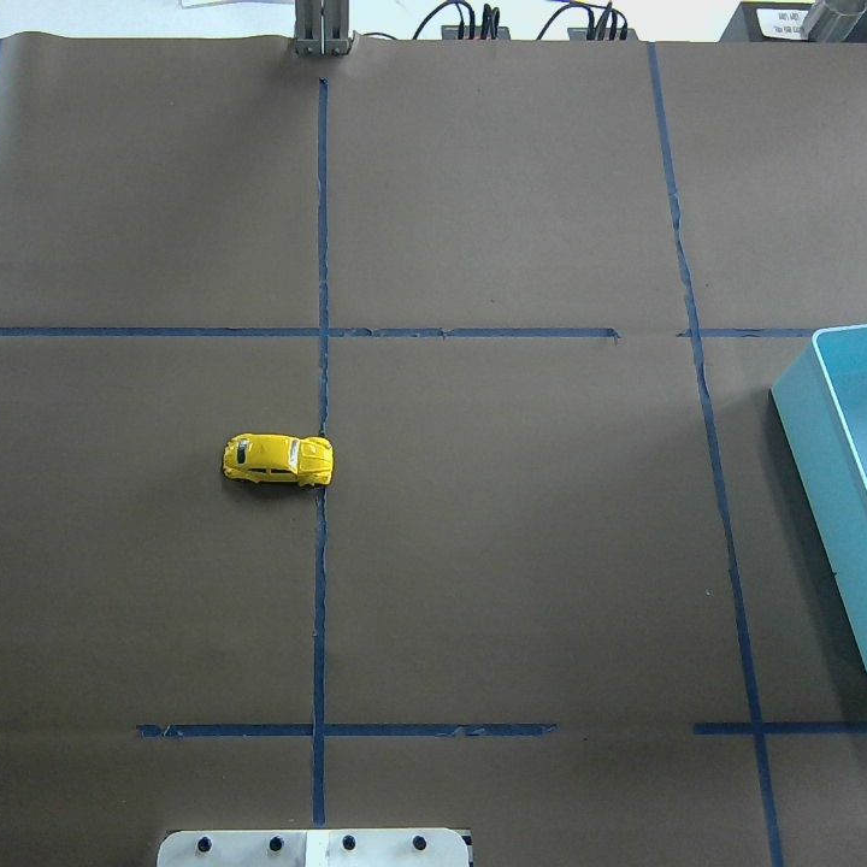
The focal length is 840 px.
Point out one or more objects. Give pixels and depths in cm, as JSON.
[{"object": "white pedestal column base", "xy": [243, 847], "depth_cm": 70.8}, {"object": "aluminium frame post", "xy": [320, 27], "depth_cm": 98.9}, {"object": "silver metal cylinder weight", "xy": [830, 21], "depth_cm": 107.9}, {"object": "black power strip", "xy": [609, 28], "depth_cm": 112.5}]
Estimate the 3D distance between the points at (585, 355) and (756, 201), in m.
0.292
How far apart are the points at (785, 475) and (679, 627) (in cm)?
19.7
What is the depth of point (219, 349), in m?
0.892
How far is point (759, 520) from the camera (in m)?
0.826
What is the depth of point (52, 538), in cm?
81.8
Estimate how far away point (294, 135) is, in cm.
98.5
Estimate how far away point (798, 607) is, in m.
0.796
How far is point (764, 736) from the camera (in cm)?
76.0
